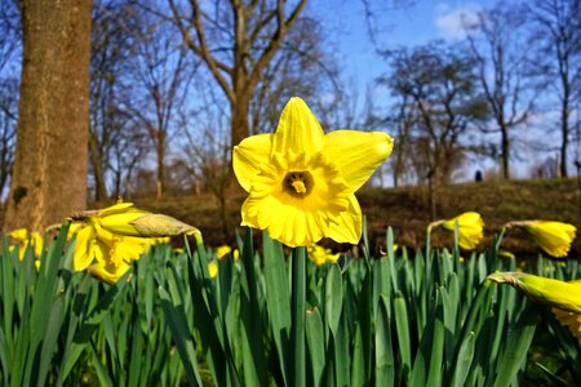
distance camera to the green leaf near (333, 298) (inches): 19.5
